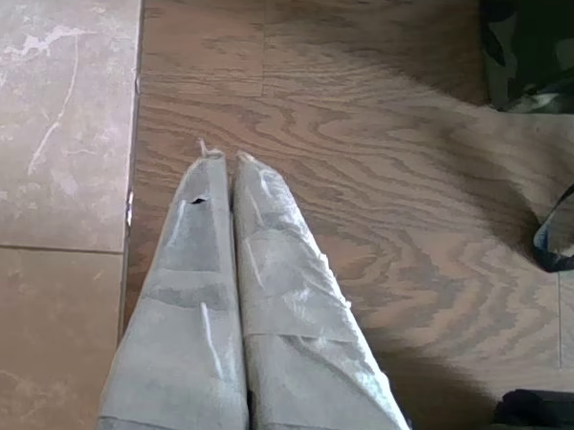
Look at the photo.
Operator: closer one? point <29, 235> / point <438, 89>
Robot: Point <29, 235>
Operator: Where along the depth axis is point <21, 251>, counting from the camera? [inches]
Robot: 22.5 inches
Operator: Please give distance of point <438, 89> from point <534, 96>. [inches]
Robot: 3.6 inches
